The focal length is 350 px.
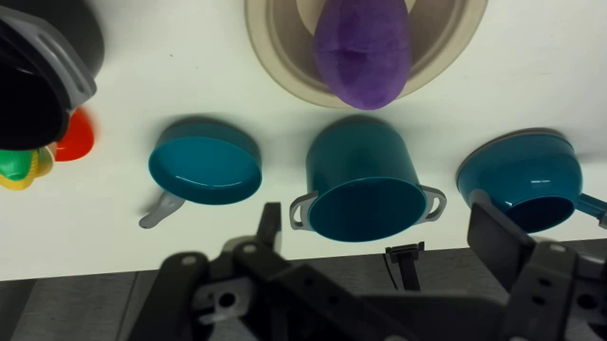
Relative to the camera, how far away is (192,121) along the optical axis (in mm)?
345

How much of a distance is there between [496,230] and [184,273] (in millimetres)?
115

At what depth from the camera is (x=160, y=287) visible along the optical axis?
0.318 feet

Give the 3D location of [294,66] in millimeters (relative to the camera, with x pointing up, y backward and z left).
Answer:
(81, -267, 8)

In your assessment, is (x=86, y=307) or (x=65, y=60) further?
(x=86, y=307)

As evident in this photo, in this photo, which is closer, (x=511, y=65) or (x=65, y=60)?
(x=65, y=60)

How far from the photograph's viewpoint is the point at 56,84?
19.7 centimetres

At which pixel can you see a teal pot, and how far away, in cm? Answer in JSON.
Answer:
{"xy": [365, 208], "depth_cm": 39.3}

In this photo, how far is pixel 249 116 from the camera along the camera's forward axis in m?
0.343

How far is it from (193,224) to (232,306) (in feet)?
1.313

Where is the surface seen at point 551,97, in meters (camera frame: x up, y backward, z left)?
(0.074, -0.346, -0.245)

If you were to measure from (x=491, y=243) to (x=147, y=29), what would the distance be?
0.273 metres

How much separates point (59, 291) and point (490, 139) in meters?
1.508

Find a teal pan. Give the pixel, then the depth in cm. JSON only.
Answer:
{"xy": [206, 166], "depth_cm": 39.6}

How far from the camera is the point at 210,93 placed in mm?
319

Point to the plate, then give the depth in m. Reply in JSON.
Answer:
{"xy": [280, 62], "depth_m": 0.260}

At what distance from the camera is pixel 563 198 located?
353 mm

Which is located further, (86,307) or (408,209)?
(86,307)

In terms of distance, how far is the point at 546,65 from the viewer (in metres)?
0.315

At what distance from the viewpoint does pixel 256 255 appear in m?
0.113
